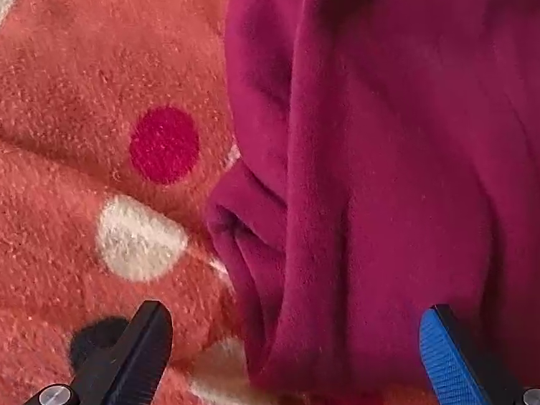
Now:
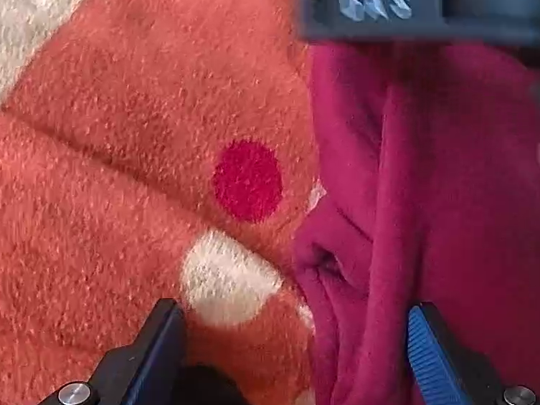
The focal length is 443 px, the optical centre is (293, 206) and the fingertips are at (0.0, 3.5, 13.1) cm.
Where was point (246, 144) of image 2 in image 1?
[162, 111]
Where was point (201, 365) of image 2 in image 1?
[114, 316]
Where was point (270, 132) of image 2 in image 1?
[188, 97]
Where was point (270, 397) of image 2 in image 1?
[180, 347]
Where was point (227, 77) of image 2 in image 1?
[144, 51]
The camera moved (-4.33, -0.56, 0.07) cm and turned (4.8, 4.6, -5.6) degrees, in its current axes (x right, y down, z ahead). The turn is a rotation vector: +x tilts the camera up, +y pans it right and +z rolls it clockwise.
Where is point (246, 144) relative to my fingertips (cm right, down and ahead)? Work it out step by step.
In image 1: (162, 111)
Lens distortion: small
Corrected for the turn = (162, 111) rotated by (-4.8, -4.6, 5.6) degrees = (133, 133)
Shift in x = 133 - 246 = -113 px
Pixels from centre = 133 - 293 = -160 px
Depth = (focal length * move right - pixels from centre * move ahead) / shift = (443 * (-4.33) - (-160) * 0.07) / (-113) = (-1918.19 - (-11.2)) / (-113) = -1906.99 / (-113) = 16.9 cm
Right of the camera = (x - centre x) * depth / focal length = (246 - 293) * 16.9 / 443 = -1.8 cm
Down from the camera = (y - centre y) * depth / focal length = (144 - 206) * 16.9 / 443 = -2.4 cm
From the fingertips = (right, down, depth) - fingertips = (-1.8, -2.4, 16.9) - (0.0, 3.5, 13.1) = (-1.8, -5.9, 3.8) cm
Between the fingers? no
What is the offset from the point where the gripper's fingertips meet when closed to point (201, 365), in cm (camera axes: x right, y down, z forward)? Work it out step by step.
In image 1: (114, 316)
Lens distortion: too large to triangulate
Estimated depth ~ 11.8 cm
Right of the camera ~ -2.6 cm
Down from the camera ~ 4.5 cm
From the fingertips = (right, down, depth) - fingertips = (-2.6, 4.5, 11.8) - (0.0, 3.5, 13.1) = (-2.6, 1.0, -1.3) cm
Between the fingers? maybe
